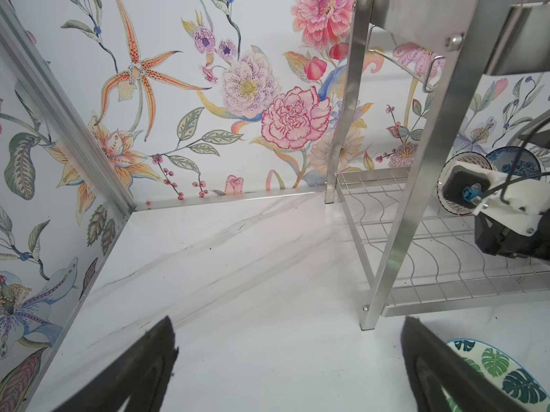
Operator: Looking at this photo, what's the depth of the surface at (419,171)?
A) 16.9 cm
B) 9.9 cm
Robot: A)
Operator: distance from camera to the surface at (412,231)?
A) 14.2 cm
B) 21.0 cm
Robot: B)
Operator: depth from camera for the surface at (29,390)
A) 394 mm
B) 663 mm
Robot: A)
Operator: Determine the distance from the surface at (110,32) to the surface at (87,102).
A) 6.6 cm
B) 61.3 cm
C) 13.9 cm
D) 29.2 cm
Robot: C)
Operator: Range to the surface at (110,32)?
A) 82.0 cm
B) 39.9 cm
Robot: B)
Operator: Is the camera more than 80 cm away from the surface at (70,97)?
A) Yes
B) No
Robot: B)
